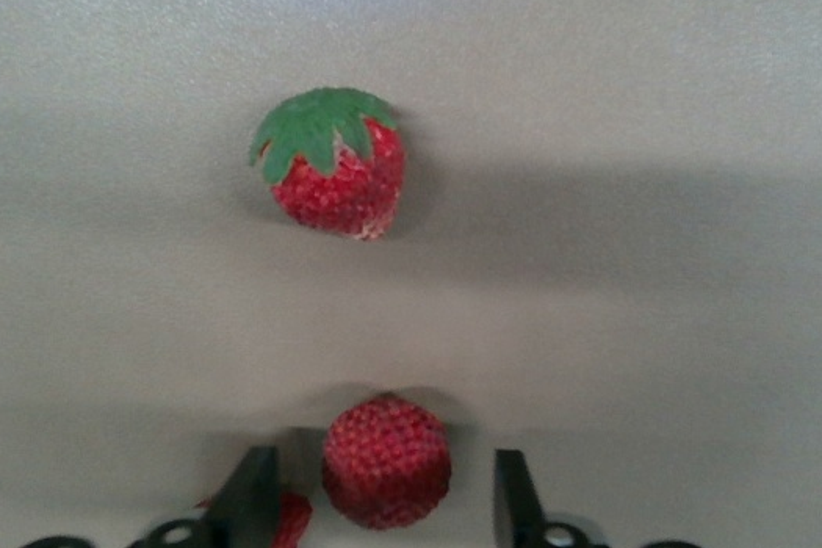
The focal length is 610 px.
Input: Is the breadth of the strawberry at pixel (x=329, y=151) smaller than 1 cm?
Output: no
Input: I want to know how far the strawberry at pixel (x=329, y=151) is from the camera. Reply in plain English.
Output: Roughly 11.5 cm.
